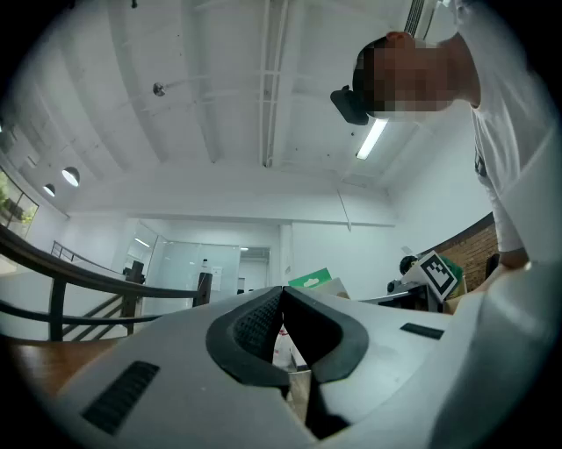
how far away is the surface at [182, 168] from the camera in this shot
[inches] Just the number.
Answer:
107.9
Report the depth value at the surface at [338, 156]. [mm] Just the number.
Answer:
2841
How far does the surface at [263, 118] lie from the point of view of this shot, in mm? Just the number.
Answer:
2113
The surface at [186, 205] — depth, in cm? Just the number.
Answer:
232.1
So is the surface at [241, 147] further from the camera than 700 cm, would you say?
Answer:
No
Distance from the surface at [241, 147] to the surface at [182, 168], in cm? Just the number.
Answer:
160.4
